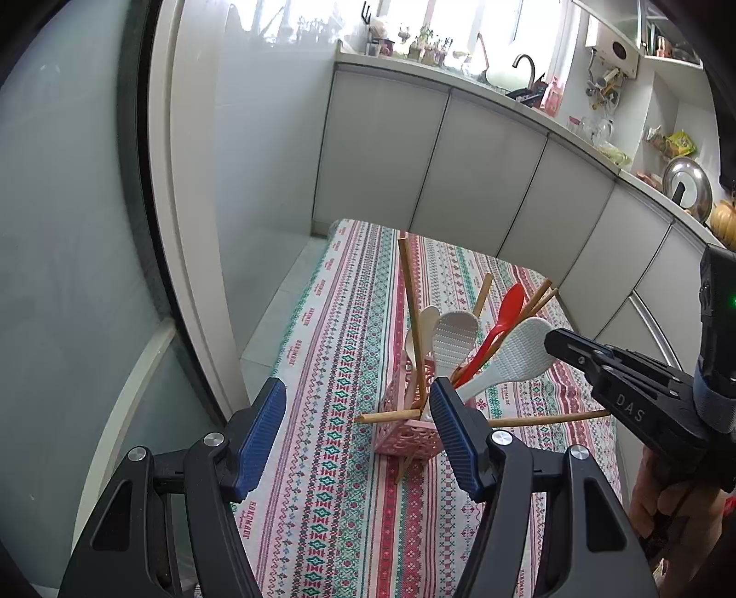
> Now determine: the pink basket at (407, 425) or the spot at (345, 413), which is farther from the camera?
The spot at (345, 413).
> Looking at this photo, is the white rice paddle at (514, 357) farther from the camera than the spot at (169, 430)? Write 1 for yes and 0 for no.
0
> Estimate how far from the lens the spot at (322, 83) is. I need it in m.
0.671 m.
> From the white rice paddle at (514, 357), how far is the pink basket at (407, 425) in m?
0.101 m.
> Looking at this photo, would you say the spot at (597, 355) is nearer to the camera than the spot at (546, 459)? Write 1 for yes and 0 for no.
0
